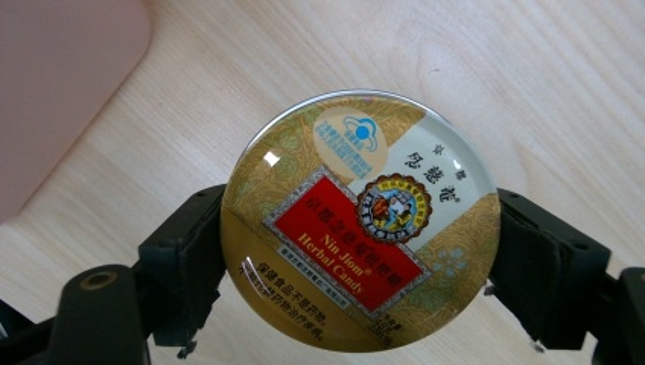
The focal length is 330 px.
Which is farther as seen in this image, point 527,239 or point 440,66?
point 440,66

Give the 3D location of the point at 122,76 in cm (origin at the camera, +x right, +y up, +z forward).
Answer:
(-9.4, 5.0, 15.5)

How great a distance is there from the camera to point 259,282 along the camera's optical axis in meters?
0.076

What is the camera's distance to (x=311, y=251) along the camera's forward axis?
0.238 feet

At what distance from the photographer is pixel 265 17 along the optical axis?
0.155 metres

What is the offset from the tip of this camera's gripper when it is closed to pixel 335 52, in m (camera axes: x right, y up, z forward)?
(-0.002, 0.071, 0.046)

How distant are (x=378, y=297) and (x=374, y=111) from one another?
41mm

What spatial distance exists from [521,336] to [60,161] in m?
0.270

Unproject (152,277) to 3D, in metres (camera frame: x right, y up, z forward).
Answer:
(-0.033, -0.018, 0.064)

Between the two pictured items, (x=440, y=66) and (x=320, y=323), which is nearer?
(x=320, y=323)

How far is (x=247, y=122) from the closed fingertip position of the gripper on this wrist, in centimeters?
8.0

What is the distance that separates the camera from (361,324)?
0.253 feet

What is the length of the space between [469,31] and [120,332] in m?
0.176

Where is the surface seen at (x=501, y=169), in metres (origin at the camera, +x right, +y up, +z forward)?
(0.094, 0.007, 0.172)

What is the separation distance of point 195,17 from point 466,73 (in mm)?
133

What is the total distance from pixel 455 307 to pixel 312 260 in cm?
3.5

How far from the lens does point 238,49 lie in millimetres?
158

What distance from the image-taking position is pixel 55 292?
0.607 ft

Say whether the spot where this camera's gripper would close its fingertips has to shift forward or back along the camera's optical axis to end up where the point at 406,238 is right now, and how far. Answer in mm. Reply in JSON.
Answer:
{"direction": "back", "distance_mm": 41}

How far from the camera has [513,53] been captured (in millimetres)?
159

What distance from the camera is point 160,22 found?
155mm

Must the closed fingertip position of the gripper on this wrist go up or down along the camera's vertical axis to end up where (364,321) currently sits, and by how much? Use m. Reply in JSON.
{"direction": "down", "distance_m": 0.024}

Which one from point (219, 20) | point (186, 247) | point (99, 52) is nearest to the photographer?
point (186, 247)

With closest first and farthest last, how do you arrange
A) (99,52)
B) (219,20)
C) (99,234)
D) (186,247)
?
1. (186,247)
2. (99,52)
3. (219,20)
4. (99,234)

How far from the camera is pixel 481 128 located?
0.167 m

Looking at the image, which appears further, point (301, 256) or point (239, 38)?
point (239, 38)

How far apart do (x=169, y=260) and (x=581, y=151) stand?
0.654ft
